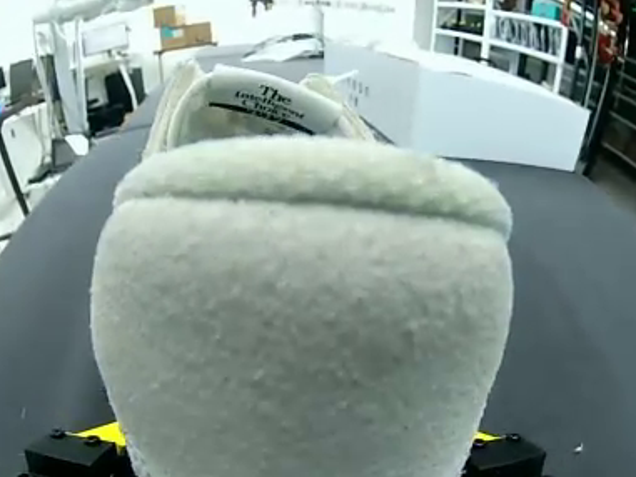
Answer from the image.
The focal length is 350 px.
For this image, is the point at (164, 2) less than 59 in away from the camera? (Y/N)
N.
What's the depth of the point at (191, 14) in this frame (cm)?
Estimated at 341.3 cm.
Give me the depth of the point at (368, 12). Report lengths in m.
Around 4.030 m.
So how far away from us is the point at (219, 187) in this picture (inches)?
Close to 1.8 in.
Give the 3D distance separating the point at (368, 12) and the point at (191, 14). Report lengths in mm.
Estimated: 2234 mm.
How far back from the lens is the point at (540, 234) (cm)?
Estimated at 25.5 cm.
